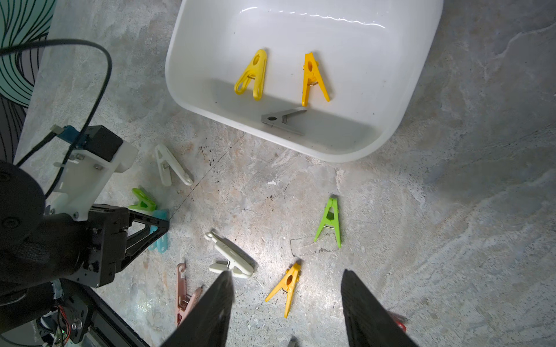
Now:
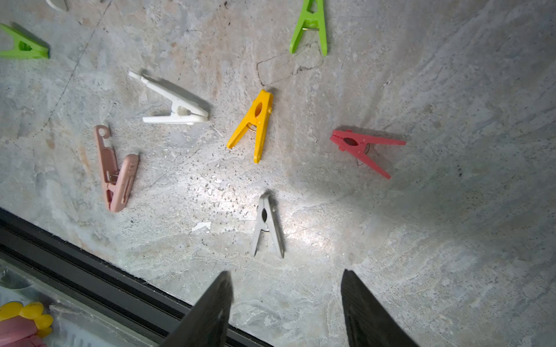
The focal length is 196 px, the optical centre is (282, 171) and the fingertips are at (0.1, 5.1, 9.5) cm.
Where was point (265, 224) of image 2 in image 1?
out of view
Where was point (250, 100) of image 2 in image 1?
[283, 265]
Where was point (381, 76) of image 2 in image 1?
[384, 267]
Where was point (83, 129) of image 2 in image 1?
[168, 260]
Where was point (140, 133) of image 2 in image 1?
[204, 271]
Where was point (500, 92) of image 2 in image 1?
[487, 301]
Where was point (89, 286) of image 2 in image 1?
out of view
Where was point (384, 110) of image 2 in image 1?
[387, 294]
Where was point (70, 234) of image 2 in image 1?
[145, 334]
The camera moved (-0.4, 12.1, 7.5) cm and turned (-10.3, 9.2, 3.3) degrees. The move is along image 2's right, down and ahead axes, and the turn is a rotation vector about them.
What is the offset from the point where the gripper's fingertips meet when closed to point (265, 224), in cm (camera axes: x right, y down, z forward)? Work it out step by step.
Same point in image 1: out of view, so can't triangulate
Estimated depth ≈ 17.9 cm
Right of the camera ≈ -1.6 cm
Down from the camera ≈ 4.5 cm
Offset = (right, down, depth) − fingertips = (-1.6, 4.5, 17.9) − (0.1, 5.1, 9.5) = (-1.7, -0.6, 8.4) cm
Between the fingers? no
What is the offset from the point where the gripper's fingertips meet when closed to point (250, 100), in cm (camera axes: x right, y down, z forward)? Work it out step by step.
Same point in image 1: (283, 265)
Lens distortion: small, but non-square pixels can throw off triangulation
Estimated depth ≈ 17.2 cm
Right of the camera ≈ -2.9 cm
Down from the camera ≈ -5.8 cm
Offset = (right, down, depth) − fingertips = (-2.9, -5.8, 17.2) − (0.1, 5.1, 9.5) = (-3.0, -10.9, 7.7) cm
Between the fingers? no
